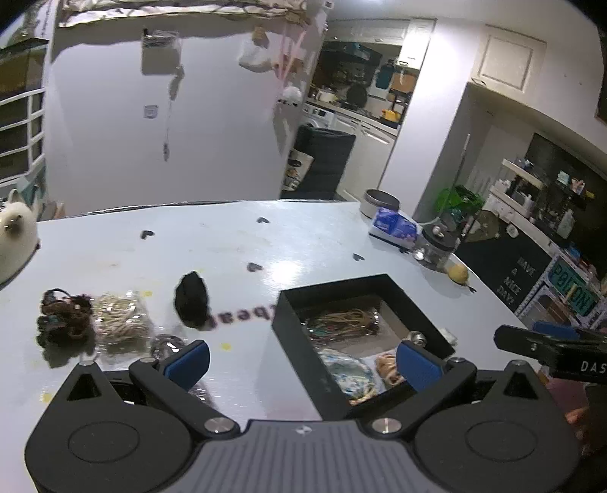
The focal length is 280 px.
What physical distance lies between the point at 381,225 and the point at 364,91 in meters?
2.771

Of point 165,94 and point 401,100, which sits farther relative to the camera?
point 401,100

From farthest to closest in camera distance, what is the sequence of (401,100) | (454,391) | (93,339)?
(401,100) > (93,339) > (454,391)

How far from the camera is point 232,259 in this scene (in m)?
0.490

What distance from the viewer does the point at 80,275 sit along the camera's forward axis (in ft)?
1.173

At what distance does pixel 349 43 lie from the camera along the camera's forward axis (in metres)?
2.131

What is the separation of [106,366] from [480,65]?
2145mm

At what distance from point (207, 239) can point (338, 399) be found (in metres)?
0.384

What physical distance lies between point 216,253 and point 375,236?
40.5 centimetres

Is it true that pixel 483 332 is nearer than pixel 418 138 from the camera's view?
Yes

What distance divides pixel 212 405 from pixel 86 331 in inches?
7.91

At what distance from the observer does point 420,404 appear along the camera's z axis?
0.067m

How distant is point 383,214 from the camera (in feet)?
2.246

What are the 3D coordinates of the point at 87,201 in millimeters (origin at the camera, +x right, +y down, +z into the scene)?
(-917, -324, 917)

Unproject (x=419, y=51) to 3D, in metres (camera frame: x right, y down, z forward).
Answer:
(0.883, -1.716, 1.500)

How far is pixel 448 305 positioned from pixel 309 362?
1.276 ft

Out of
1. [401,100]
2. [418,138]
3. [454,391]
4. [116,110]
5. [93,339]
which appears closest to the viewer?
[454,391]

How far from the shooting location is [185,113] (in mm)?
924

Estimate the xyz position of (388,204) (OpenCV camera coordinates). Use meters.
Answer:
(0.238, -0.201, 0.743)

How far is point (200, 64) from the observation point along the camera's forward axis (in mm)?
805

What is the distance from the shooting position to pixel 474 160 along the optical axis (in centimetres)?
180.8

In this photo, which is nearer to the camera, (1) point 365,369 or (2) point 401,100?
(1) point 365,369

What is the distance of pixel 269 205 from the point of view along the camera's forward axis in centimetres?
68.9
